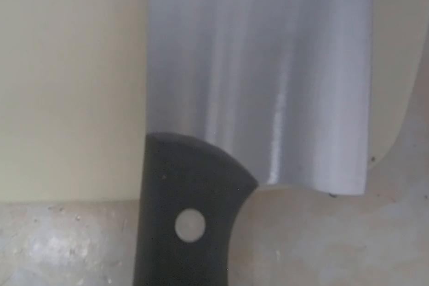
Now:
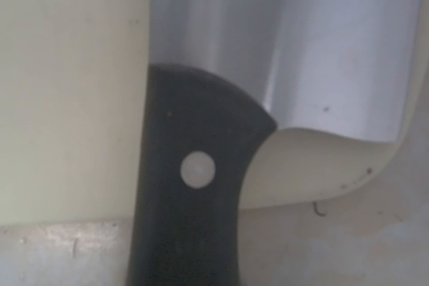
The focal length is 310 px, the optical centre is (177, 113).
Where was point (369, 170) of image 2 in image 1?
[372, 160]
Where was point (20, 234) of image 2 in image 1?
[75, 211]
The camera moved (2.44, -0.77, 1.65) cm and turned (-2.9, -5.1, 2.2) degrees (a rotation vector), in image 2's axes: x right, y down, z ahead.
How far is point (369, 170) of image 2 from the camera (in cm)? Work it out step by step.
In image 1: (372, 160)
Lens distortion: small
Without the rotation = (372, 160) rotated by (2.9, 5.1, -2.2) degrees = (413, 138)
Parallax in x = 413 - 369 = 44 px
Pixels from centre = 413 - 177 = 236 px
Depth = (focal length · move right - pixels from centre · move ahead) / parallax = (310 · 2.44 - 236 · 1.65) / 44 = (756.4 - 389.4) / 44 = 367 / 44 = 8.3 cm
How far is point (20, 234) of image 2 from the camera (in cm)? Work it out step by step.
In image 1: (75, 211)
Lens distortion: small, but non-square pixels can throw off triangulation
Estimated depth ≈ 9.7 cm
